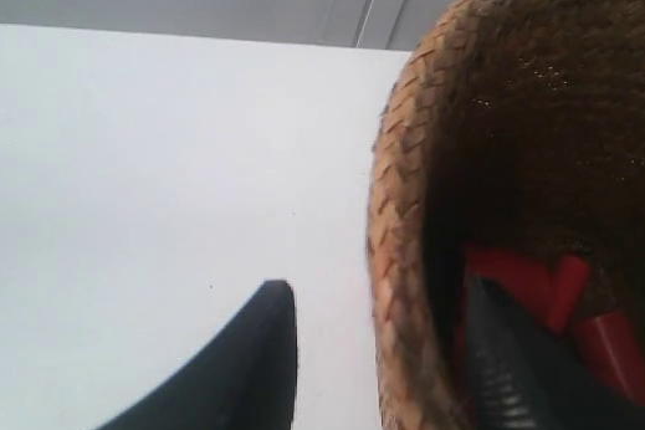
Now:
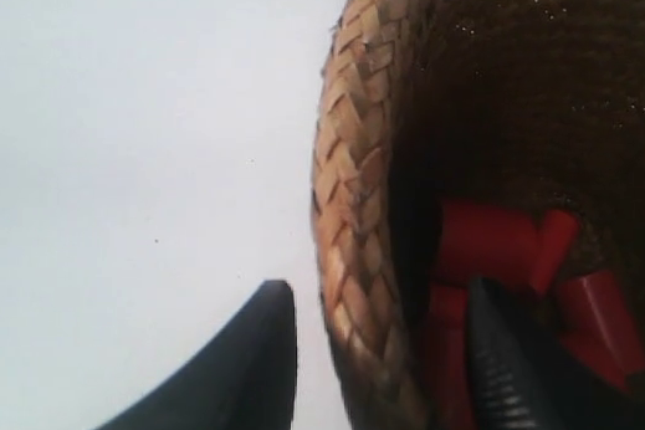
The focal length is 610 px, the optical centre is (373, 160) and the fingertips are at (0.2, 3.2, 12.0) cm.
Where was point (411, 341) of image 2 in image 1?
[440, 347]
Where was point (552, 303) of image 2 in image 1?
[569, 343]
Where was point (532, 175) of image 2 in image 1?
[547, 224]
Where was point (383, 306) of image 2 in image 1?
[419, 322]
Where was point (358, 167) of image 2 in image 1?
[402, 219]
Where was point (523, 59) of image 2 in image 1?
[533, 123]
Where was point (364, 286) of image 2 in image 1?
[406, 307]
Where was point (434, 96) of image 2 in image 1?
[460, 158]
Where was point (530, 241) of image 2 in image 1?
[545, 284]
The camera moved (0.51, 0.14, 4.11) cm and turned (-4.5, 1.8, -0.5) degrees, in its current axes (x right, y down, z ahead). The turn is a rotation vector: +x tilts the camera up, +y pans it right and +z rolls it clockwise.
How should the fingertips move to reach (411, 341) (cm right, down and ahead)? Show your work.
In image 1: (440, 347)
Lens distortion: small
Without the rotation = (440, 347) rotated by (4.5, -1.8, 0.5) degrees = (418, 296)
Parallax in y = 296 - 341 = -45 px
Pixels from centre = 296 - 160 = 136 px
Depth = (focal length * move down - pixels from centre * move ahead) / parallax = (610 * 0.14 - 136 * 4.11) / (-45) = (85.4 - 558.96) / (-45) = -473.56 / (-45) = 10.5 cm
Right of the camera = (x - centre x) * depth / focal length = (411 - 373) * 10.5 / 610 = 0.7 cm
Down from the camera = (y - centre y) * depth / focal length = (341 - 160) * 10.5 / 610 = 3.1 cm
From the fingertips = (right, down, depth) - fingertips = (0.7, 3.1, 10.5) - (0.2, 3.2, 12.0) = (0.5, -0.1, -1.5) cm
Would closing now pinch that exact spot? yes
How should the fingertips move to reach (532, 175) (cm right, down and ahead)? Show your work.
In image 1: (547, 224)
Lens distortion: small
Without the rotation = (547, 224) rotated by (4.5, -1.8, 0.5) degrees = (525, 177)
Parallax in x = 525 - 532 = -7 px, too small to triangulate
Depth by eye ≈ 36.9 cm
Right of the camera = (x - centre x) * depth / focal length = (532 - 373) * 36.9 / 610 = 9.6 cm
Down from the camera = (y - centre y) * depth / focal length = (175 - 160) * 36.9 / 610 = 0.9 cm
From the fingertips = (right, down, depth) - fingertips = (9.6, 0.9, 36.9) - (0.2, 3.2, 12.0) = (9.4, -2.3, 24.9) cm
Would closing now pinch that exact spot? no
